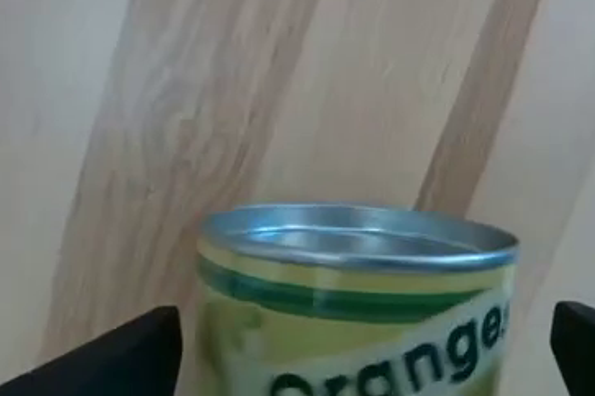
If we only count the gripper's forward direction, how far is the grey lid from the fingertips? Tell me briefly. Estimated 3 cm.
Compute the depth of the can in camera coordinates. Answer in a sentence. The camera is 9 cm from the can.
